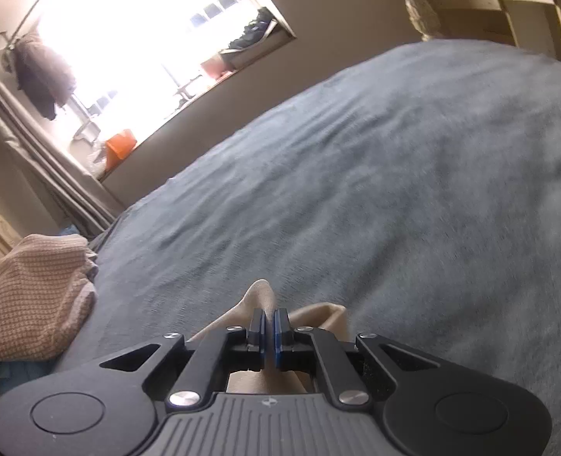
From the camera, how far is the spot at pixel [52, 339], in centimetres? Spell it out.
Forty-four centimetres.
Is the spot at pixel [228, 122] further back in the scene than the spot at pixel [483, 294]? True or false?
True.
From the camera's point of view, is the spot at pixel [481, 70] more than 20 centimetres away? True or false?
True.
